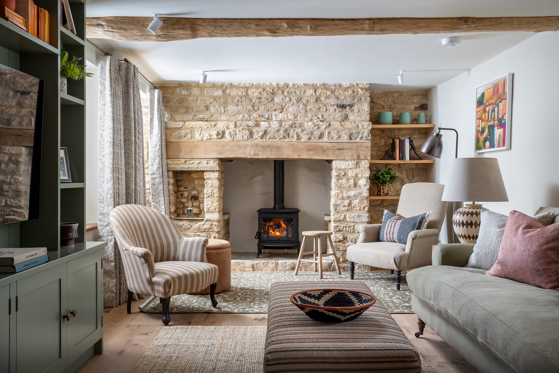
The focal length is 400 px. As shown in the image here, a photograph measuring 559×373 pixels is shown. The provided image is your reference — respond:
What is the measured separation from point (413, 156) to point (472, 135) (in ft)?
3.60

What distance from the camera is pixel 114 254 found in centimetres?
330

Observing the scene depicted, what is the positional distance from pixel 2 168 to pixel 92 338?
3.54 ft

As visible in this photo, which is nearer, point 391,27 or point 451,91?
point 391,27

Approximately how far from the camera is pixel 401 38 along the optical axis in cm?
327

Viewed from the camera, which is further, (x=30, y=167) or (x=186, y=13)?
(x=186, y=13)

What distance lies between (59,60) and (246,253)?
12.7ft

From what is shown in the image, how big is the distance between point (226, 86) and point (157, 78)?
0.81 meters

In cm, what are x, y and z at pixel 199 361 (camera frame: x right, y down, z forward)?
(-46, 100, 226)

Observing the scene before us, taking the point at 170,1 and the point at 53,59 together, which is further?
the point at 170,1

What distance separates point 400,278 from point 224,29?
2.76 metres

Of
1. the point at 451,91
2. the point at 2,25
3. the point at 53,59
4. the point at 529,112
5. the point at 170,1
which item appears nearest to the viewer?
the point at 2,25

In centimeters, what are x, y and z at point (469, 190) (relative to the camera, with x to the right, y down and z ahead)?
(153, 3, 318)

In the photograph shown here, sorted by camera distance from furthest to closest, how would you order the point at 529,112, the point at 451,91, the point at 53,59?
1. the point at 451,91
2. the point at 529,112
3. the point at 53,59

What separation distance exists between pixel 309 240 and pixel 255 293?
2.14 metres

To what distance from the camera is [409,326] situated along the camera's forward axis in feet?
9.35

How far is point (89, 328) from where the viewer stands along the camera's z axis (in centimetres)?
226

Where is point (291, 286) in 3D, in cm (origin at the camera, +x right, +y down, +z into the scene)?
(7, 58, 230)

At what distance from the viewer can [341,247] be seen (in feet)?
16.2

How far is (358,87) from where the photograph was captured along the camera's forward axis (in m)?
4.89

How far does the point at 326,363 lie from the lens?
1.44m

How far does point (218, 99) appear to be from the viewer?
16.1 feet

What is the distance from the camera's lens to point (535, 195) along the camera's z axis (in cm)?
321
